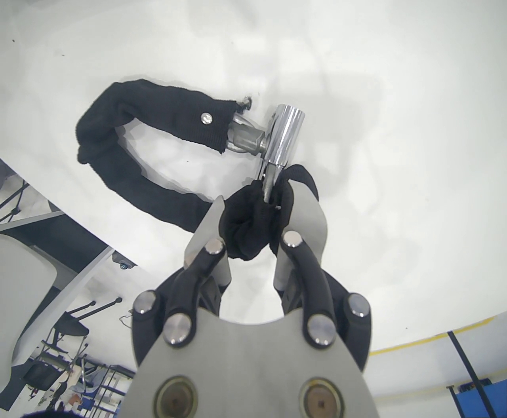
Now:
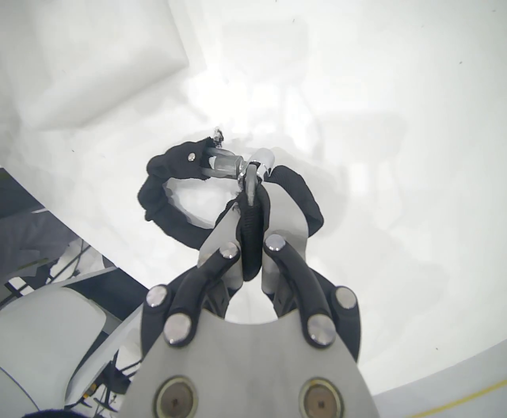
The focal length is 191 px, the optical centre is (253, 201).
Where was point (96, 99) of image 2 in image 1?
out of view
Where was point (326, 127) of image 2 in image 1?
[422, 87]
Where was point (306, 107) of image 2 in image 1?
[411, 50]
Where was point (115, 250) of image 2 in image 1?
[73, 202]
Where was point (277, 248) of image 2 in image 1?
moved
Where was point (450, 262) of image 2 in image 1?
[458, 261]
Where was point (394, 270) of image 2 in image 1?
[408, 261]
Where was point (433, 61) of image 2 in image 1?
out of view
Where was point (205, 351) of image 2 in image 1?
on the gripper
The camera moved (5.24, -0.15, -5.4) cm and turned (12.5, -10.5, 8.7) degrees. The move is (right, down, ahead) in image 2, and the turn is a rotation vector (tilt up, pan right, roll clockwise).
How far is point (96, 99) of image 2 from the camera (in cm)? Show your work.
Match in image 1: out of view, so can't triangulate
Depth ~ 15.4 cm
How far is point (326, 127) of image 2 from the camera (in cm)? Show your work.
Match in image 1: (422, 87)
Lens distortion: too large to triangulate
Depth ~ 15.8 cm
